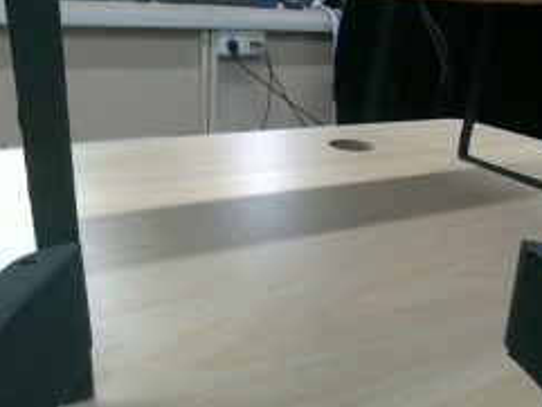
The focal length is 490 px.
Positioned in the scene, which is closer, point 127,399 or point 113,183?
point 127,399

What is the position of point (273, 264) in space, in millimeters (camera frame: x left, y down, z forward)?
(-1, 43, 343)

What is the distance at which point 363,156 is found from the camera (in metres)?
0.636

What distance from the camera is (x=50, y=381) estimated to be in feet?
0.259

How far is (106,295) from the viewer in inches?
11.32

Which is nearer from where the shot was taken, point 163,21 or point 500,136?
point 500,136

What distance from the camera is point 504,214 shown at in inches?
18.35

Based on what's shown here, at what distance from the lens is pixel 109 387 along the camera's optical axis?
0.215m

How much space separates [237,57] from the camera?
1.715 metres

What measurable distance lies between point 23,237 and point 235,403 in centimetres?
22.7

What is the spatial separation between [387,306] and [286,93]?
1.597m

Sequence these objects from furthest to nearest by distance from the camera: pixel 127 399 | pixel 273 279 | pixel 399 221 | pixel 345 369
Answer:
1. pixel 399 221
2. pixel 273 279
3. pixel 345 369
4. pixel 127 399

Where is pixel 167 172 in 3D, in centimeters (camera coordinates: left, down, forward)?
(11.1, -3.3, 52.3)

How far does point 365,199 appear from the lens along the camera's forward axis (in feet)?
1.600

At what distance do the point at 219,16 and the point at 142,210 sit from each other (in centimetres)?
129.5

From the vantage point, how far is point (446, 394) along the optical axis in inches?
9.02

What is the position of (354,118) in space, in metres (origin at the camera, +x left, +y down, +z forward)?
(-0.292, -0.300, 1.751)

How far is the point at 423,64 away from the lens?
4.789 feet

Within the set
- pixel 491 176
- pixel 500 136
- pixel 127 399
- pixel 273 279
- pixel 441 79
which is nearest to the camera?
pixel 127 399

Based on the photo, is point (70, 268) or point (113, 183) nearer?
point (70, 268)

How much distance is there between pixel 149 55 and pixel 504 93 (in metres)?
1.019

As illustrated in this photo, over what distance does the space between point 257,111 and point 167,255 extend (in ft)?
4.999

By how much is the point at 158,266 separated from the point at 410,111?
1353 millimetres
